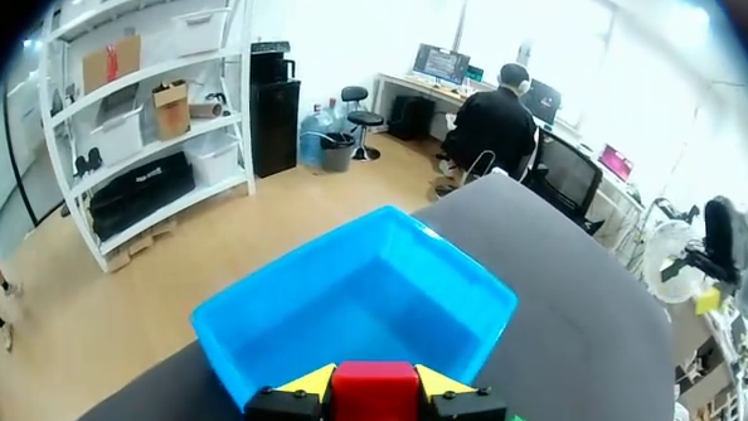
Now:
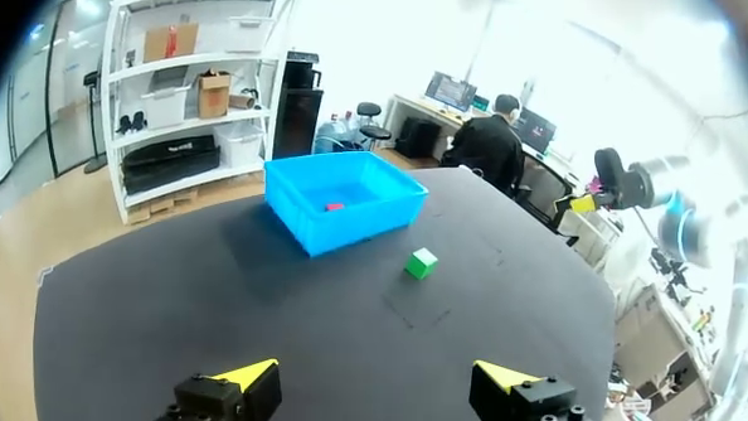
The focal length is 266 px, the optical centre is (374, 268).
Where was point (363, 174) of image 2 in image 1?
[386, 247]
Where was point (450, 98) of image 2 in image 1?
[441, 71]
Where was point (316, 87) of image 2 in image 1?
[292, 78]
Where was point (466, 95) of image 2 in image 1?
[459, 66]
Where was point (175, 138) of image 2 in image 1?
[142, 164]
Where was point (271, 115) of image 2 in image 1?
[243, 119]
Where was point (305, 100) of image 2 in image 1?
[281, 94]
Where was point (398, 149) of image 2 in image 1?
[392, 132]
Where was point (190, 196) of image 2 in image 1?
[169, 227]
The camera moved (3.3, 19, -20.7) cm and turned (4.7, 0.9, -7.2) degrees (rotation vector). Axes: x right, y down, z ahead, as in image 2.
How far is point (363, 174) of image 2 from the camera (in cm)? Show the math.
Match in image 1: (386, 247)
Lens distortion: small
With the camera's turn undone = (386, 247) rotated by (-4.7, -0.9, 7.2) degrees = (383, 270)
Shift in y = 270 - 174 = 96 px
Pixels from centre = 270 - 268 = 2 px
Depth = (focal length · move down - pixels from centre · move ahead) / shift = (266 · 19 - 2 · (-20.7)) / 96 = (5054 - (-41.4)) / 96 = 5095.4 / 96 = 53.1 cm
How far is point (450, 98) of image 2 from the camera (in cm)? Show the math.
Match in image 1: (441, 71)
Lens distortion: too large to triangulate
Depth by eye ≈ 245.5 cm
